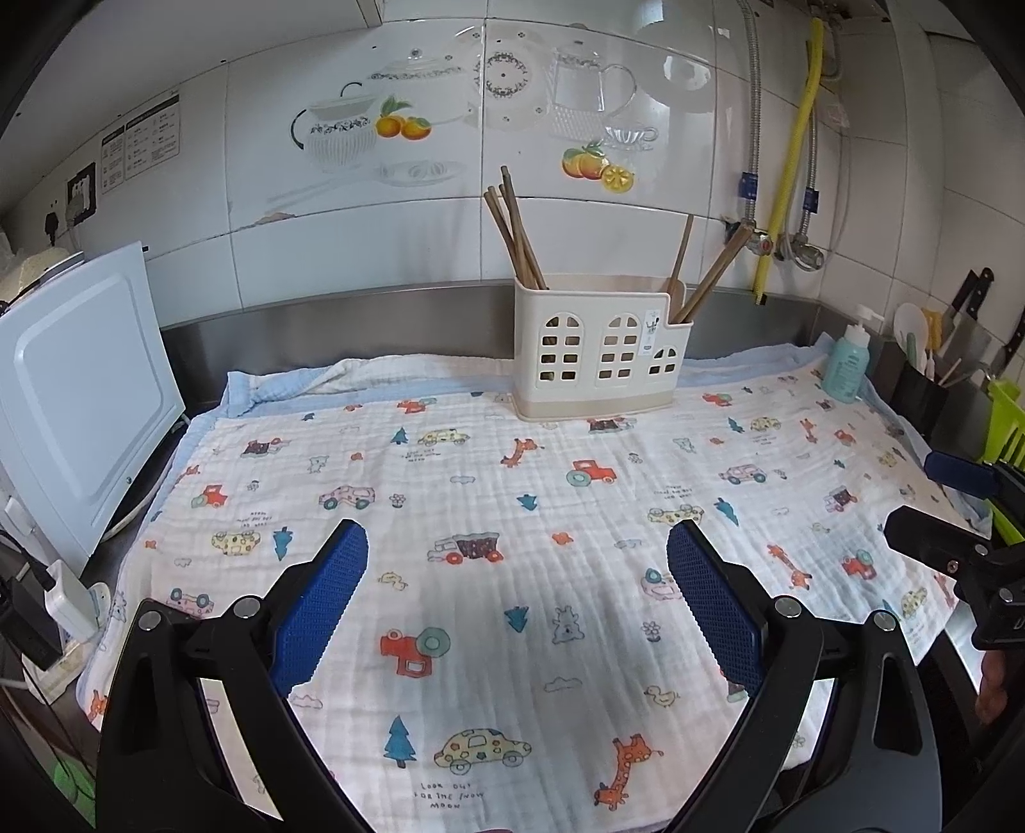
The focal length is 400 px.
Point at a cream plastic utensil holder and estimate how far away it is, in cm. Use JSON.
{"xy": [596, 342], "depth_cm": 37.8}
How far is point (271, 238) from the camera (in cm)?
38.9
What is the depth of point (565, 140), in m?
0.40
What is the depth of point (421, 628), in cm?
21.9
